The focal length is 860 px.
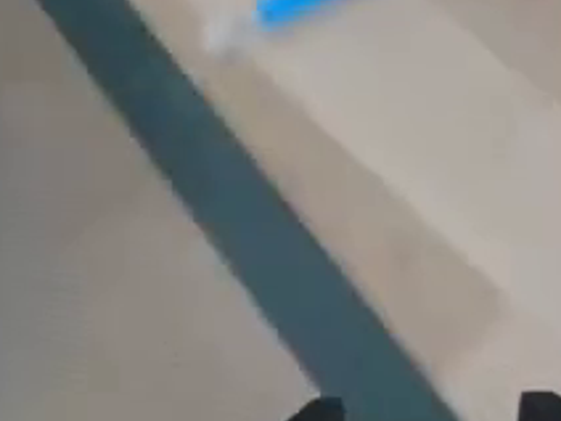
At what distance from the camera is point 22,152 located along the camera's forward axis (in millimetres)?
291

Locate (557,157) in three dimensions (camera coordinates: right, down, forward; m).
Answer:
(0.071, -0.013, 0.217)

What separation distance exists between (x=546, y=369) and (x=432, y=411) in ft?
0.099

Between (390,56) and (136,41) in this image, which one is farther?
(136,41)

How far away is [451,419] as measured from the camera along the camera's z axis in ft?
0.682

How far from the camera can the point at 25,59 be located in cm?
30.2

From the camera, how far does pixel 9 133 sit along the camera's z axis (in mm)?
295

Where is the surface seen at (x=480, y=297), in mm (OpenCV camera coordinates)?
(51, 22, 214)

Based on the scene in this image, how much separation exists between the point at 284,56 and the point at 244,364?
0.092 m

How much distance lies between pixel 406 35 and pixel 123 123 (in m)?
0.093

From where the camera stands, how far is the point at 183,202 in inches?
10.19

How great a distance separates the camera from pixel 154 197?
26.4cm

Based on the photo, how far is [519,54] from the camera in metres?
0.230

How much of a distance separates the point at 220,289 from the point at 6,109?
0.108m

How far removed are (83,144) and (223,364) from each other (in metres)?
0.090

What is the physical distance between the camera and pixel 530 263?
0.694 feet

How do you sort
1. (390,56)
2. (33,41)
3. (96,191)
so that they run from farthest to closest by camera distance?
(33,41)
(96,191)
(390,56)

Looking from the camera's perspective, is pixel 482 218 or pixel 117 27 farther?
pixel 117 27

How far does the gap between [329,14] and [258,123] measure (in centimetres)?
3.8

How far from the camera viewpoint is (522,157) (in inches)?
8.69

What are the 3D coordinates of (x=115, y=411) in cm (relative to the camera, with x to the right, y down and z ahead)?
(-4.7, 5.8, 24.7)

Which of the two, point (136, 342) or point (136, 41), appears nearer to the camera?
point (136, 342)

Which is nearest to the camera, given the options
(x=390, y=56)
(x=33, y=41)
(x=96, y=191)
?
(x=390, y=56)
